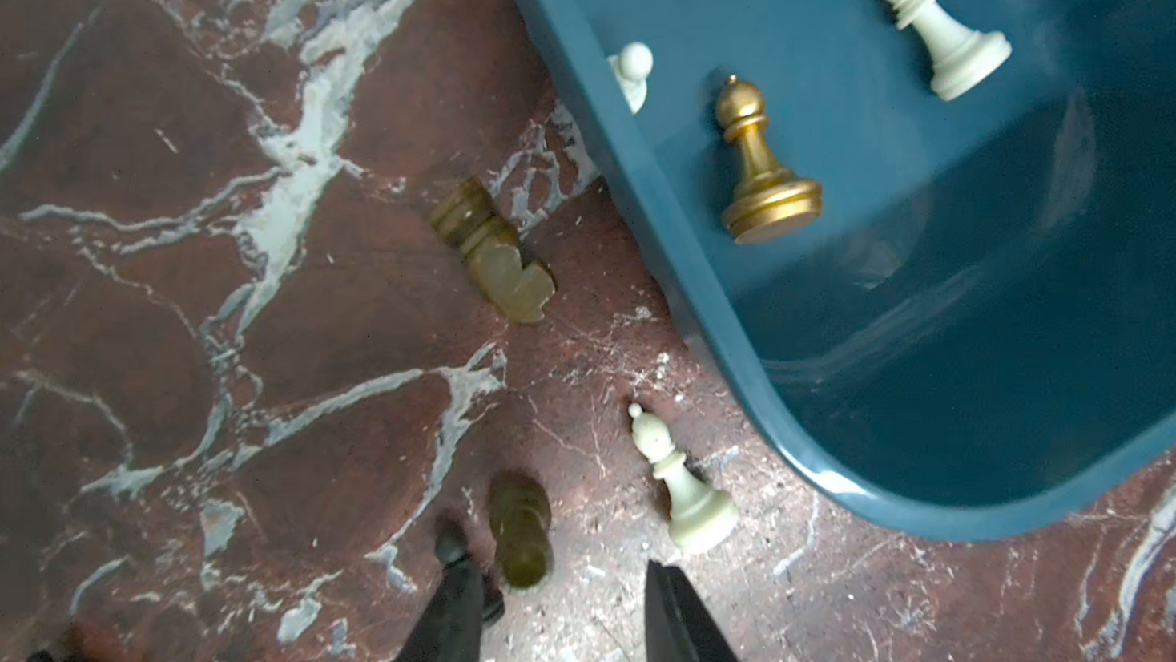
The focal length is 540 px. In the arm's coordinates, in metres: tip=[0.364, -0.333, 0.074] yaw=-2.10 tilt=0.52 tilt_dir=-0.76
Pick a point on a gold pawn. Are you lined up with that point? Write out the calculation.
Gold pawn: pixel (779, 200)
Going straight down, the gripper lands at: (538, 491)
Error right in the picture ≈ 0.060 m
Error up in the picture ≈ 0.071 m
Picture right, in the arm's axes = (cos(yaw), sin(yaw)) = (cos(-2.10), sin(-2.10)) = (-0.505, -0.863)
Picture up, in the arm's axes = (-sin(yaw), cos(yaw)) = (0.863, -0.505)
Move = error right × picture right + error up × picture up = 0.060 × (-0.505, -0.863) + 0.071 × (0.863, -0.505) = (0.031, -0.088) m
Target = tip + move = (0.364, -0.333) + (0.031, -0.088) = (0.395, -0.421) m
Length of the move = √(0.031² + (-0.088)²) = 0.093 m
Lined up (within 0.02 m)? 0.093 ≥ 0.02, so no
